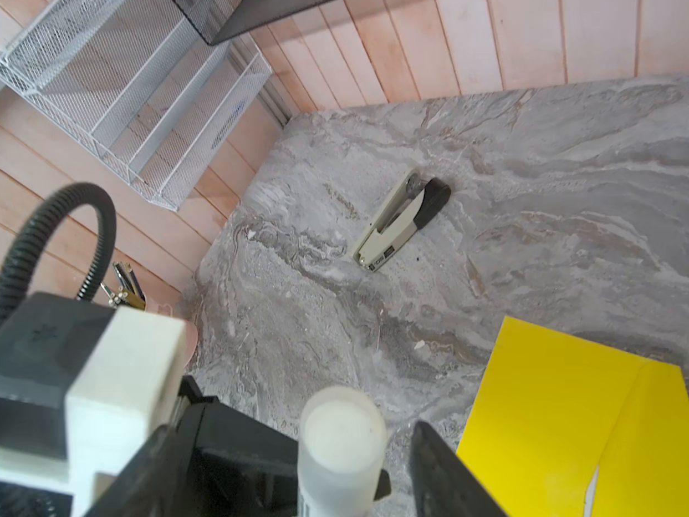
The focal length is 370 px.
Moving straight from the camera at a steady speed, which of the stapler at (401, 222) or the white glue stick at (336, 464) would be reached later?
the stapler
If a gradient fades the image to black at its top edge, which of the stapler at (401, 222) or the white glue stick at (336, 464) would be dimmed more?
the stapler
